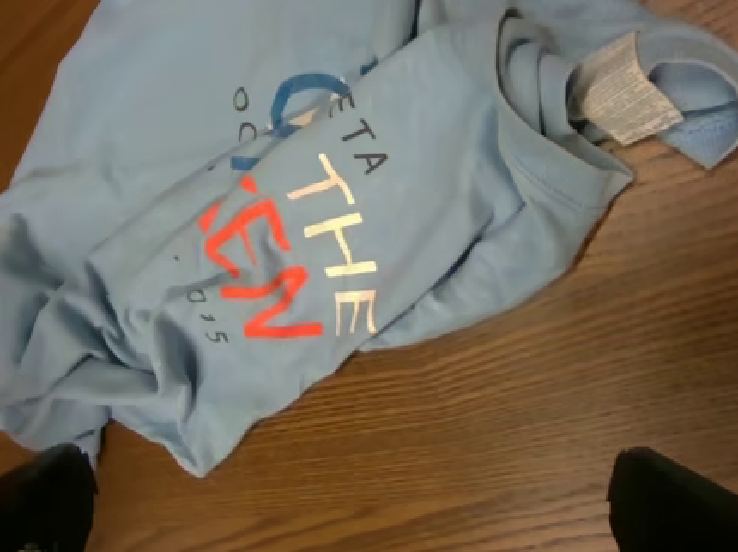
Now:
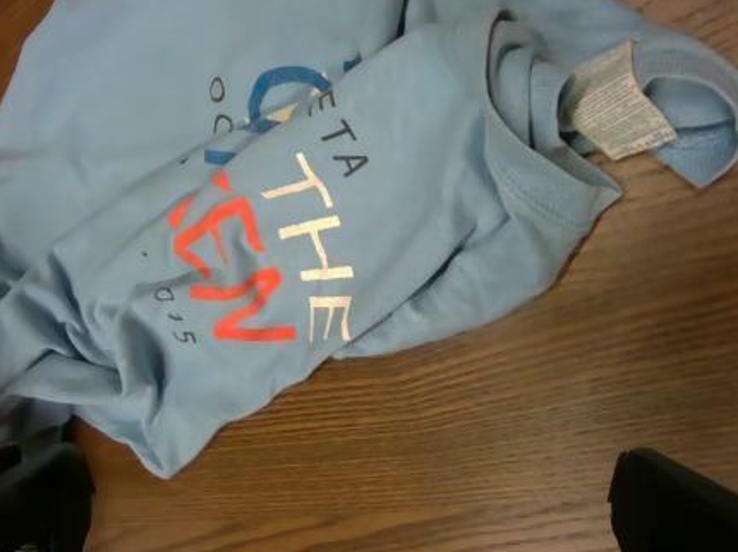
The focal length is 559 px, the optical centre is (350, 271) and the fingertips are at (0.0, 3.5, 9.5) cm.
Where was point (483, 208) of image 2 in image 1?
[499, 197]
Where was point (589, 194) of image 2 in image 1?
[601, 178]
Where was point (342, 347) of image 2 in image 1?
[368, 339]
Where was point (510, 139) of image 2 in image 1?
[523, 129]
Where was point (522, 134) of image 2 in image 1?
[534, 124]
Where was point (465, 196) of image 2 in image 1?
[482, 186]
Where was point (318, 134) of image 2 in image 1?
[339, 135]
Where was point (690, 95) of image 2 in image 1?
[694, 79]
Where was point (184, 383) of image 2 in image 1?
[217, 381]
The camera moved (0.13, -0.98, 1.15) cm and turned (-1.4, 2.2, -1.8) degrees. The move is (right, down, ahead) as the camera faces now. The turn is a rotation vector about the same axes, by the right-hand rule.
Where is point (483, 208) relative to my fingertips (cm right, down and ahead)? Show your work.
Same point in image 1: (499, 197)
Lens distortion: small
Without the rotation = (499, 197) rotated by (1.4, -2.2, 1.8) degrees = (479, 188)
Disparity in y = 188 - 208 = -20 px
Pixels from centre = 188 - 271 = -83 px
Depth = (focal length × move down - pixels from centre × move ahead) / disparity = (559 × (-0.98) - (-83) × 1.15) / (-20) = (-547.82 - (-95.45)) / (-20) = -452.37 / (-20) = 22.6 cm
Right of the camera = (x - centre x) × depth / focal length = (483 - 350) × 22.6 / 559 = 5.4 cm
Down from the camera = (y - centre y) × depth / focal length = (208 - 271) × 22.6 / 559 = -2.5 cm
Offset = (right, down, depth) - fingertips = (5.4, -2.5, 22.6) - (0.0, 3.5, 9.5) = (5.4, -6.0, 13.1) cm
Would the fingertips close on that exact spot? no
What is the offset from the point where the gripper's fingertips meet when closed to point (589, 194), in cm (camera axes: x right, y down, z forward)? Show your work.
Same point in image 1: (601, 178)
Lens distortion: small
Without the rotation = (601, 178) rotated by (1.4, -2.2, 1.8) degrees = (580, 173)
Disparity in y = 173 - 194 = -21 px
Pixels from centre = 173 - 271 = -98 px
Depth = (focal length × move down - pixels from centre × move ahead) / disparity = (559 × (-0.98) - (-98) × 1.15) / (-21) = (-547.82 - (-112.7)) / (-21) = -435.12 / (-21) = 20.7 cm
Right of the camera = (x - centre x) × depth / focal length = (589 - 350) × 20.7 / 559 = 8.9 cm
Down from the camera = (y - centre y) × depth / focal length = (194 - 271) × 20.7 / 559 = -2.9 cm
Offset = (right, down, depth) - fingertips = (8.9, -2.9, 20.7) - (0.0, 3.5, 9.5) = (8.9, -6.4, 11.2) cm
Would the fingertips close on that exact spot? no
